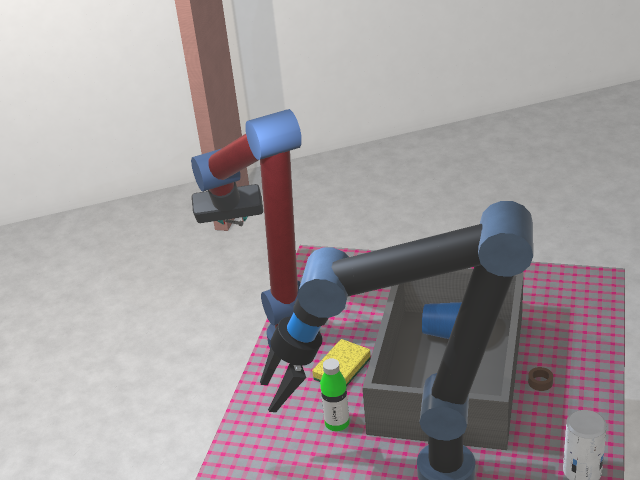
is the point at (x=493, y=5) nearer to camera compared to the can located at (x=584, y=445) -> no
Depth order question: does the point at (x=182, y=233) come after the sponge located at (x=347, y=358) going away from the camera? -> yes
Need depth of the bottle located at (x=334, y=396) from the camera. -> around 1.86 meters
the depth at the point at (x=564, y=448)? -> around 1.75 meters
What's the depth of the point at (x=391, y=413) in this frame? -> around 1.85 meters
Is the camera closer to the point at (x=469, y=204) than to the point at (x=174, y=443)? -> no
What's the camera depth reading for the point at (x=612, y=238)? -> around 3.59 meters
